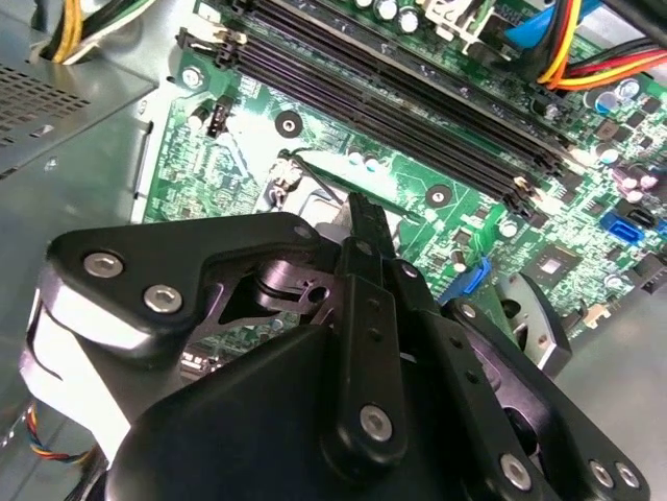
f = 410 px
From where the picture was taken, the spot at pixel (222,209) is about 20.4 cm away.
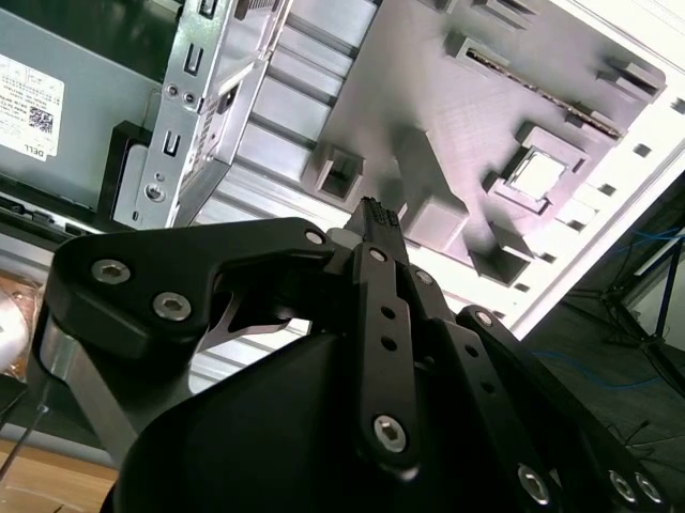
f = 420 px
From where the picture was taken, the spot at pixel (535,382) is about 10.2 cm away.
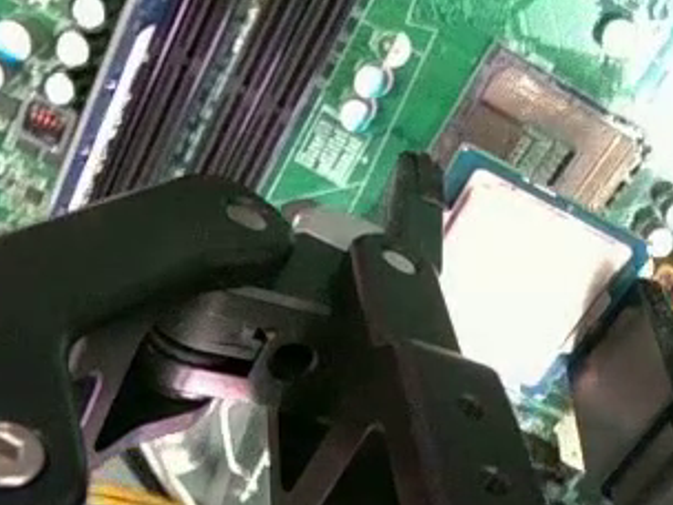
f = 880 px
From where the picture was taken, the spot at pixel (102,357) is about 9.0 cm away.
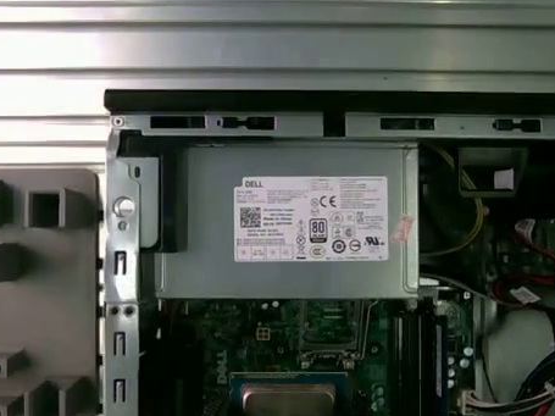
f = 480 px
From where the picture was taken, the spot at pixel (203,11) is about 41.2 cm away.
